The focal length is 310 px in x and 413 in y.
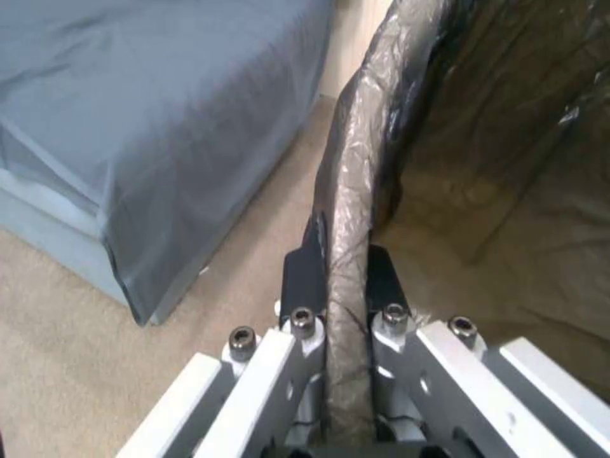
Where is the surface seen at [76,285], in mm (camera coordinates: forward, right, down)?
(625, -459, 78)

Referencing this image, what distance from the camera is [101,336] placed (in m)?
0.57

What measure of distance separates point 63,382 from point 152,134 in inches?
14.33

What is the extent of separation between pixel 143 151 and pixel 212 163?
0.12 metres

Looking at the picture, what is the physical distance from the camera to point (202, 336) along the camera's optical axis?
0.58 metres

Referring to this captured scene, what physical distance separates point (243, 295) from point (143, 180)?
292 mm

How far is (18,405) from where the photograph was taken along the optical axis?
492 mm

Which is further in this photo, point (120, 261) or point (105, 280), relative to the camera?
point (105, 280)

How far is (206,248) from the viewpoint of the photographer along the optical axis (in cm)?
60.7

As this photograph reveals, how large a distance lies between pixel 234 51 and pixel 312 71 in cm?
28.9

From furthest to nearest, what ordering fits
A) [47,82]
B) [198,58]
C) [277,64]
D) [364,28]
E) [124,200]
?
1. [364,28]
2. [277,64]
3. [198,58]
4. [47,82]
5. [124,200]

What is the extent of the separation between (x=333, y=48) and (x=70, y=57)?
2.454ft

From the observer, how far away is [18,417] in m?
0.48

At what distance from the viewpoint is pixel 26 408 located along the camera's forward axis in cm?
49.1

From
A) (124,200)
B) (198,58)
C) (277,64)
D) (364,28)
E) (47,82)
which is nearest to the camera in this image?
(124,200)

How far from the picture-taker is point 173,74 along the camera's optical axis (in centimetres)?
48.6

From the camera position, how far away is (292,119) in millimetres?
736

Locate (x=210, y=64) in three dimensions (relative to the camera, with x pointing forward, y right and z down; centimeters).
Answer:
(51.6, -15.6, -20.9)

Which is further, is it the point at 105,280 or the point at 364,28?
the point at 364,28

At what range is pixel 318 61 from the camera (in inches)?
32.46

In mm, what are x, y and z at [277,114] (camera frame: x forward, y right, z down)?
(669, -57, -190)

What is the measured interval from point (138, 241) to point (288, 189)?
0.47 meters

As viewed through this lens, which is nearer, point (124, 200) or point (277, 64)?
point (124, 200)
